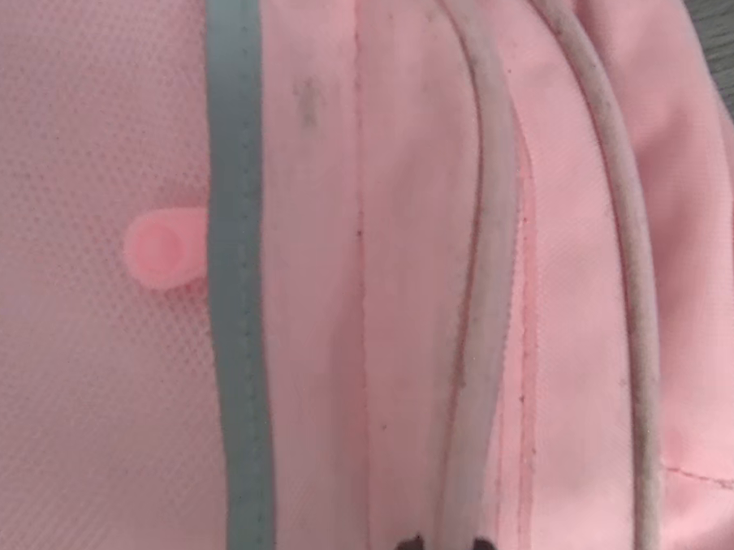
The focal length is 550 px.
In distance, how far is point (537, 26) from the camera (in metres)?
0.12

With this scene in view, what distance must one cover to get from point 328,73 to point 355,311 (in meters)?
0.04

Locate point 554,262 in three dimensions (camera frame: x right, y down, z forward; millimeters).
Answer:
(42, -3, 117)

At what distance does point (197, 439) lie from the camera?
11.5 centimetres

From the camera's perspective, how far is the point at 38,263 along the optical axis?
11.1 centimetres

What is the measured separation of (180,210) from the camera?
0.11 m

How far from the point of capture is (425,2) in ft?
0.35

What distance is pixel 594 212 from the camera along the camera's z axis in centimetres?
11.8

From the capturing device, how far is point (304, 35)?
0.11 metres

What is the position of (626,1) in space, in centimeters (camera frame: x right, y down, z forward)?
(6.9, -6.8, 13.6)

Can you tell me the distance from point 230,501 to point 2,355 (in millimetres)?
50

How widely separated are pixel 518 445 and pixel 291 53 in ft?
0.30

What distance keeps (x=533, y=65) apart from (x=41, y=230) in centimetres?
10.5

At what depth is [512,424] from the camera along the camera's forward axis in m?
0.12

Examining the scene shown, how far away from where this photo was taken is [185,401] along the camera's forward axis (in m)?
0.12

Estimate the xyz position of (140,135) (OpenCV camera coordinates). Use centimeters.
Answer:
(-4.1, -2.5, 10.9)
